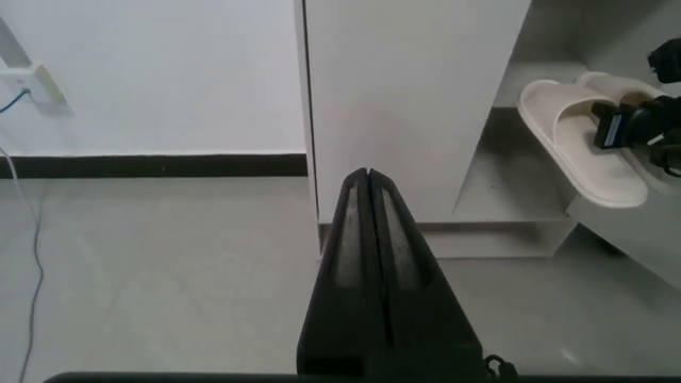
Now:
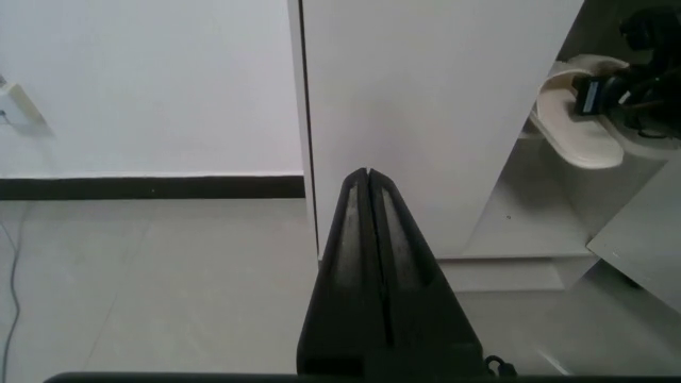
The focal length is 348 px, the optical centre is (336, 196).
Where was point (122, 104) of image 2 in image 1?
[138, 85]
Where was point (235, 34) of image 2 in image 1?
[243, 18]
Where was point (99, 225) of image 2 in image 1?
[114, 200]
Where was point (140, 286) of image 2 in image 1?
[154, 254]
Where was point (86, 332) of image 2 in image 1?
[105, 294]
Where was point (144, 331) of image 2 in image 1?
[158, 293]
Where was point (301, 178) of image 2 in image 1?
[303, 156]
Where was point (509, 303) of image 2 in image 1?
[496, 268]
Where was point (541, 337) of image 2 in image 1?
[525, 298]
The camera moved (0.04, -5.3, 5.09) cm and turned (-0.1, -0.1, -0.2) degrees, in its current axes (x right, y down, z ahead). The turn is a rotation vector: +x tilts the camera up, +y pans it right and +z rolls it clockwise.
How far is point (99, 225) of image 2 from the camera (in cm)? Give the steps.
Same point in image 1: (114, 200)
Lens distortion: small
Without the rotation = (114, 200) rotated by (0.1, 0.1, 0.2) degrees = (115, 199)
Disparity in y = 199 - 225 = -26 px
Pixels from centre = 199 - 196 = 3 px
Depth = (focal length * move down - pixels from centre * move ahead) / disparity = (348 * (-5.3) - 3 * 5.09) / (-26) = (-1844.4 - 15.27) / (-26) = -1859.67 / (-26) = 71.5 cm
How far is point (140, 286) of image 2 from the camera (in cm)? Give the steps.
Same point in image 1: (154, 254)
Lens distortion: small
Without the rotation = (154, 254) rotated by (0.1, 0.1, 0.2) degrees = (155, 253)
Disparity in y = 253 - 286 = -33 px
Pixels from centre = 253 - 196 = 57 px
Depth = (focal length * move down - pixels from centre * move ahead) / disparity = (348 * (-5.3) - 57 * 5.09) / (-33) = (-1844.4 - 290.13) / (-33) = -2134.53 / (-33) = 64.7 cm
